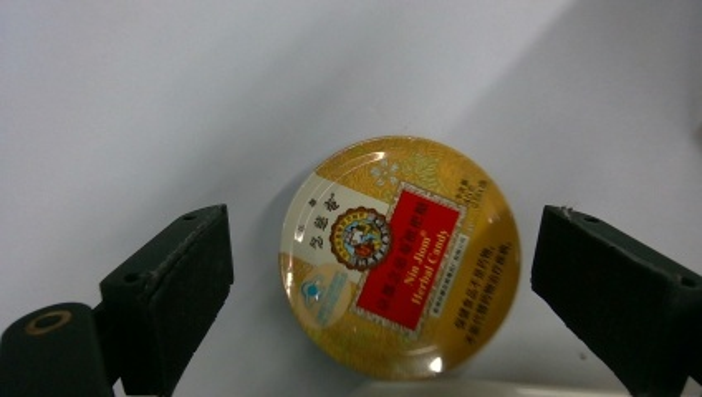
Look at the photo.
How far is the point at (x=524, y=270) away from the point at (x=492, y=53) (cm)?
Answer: 8.2
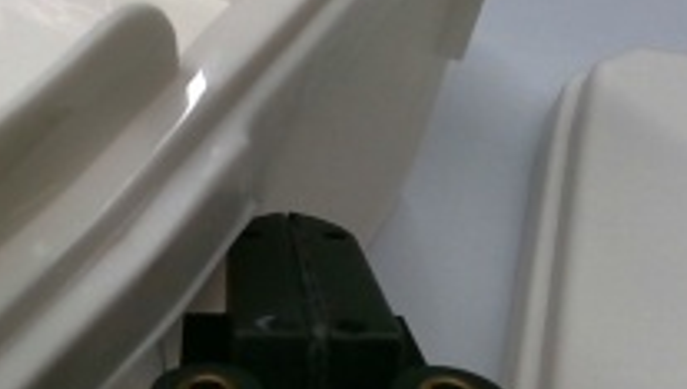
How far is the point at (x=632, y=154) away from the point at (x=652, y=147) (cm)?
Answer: 0.7
